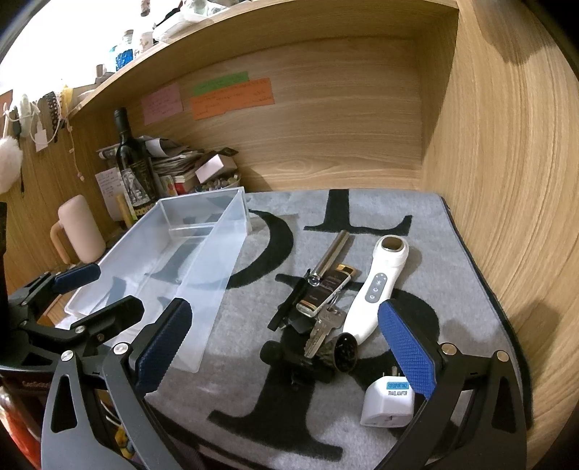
**Question:** Give the depth of the surface at column 315, row 59 relative to the camera. (Unit: meters) Number only.
**Answer:** 0.342

**Question:** Give the depth of the surface at column 325, row 159 relative to the camera. (Unit: meters) Number only.
**Answer:** 0.468

**Question:** Give the depth of the surface at column 402, row 78 relative to the camera. (Unit: meters) Number only.
**Answer:** 0.316

**Question:** Give the depth of the surface at column 225, row 195 relative to the camera. (Unit: meters) Number only.
**Answer:** 0.331

**Question:** Give the depth of the surface at column 222, row 398 relative to the camera. (Unit: meters) Number only.
**Answer:** 0.148

**Question:** Give the depth of the surface at column 464, row 328 relative to the camera. (Unit: meters) Number only.
**Answer:** 0.154

**Question:** Along the viewing direction, how far away is the surface at column 394, row 398? (Unit: meters) Number only.
**Answer:** 0.102

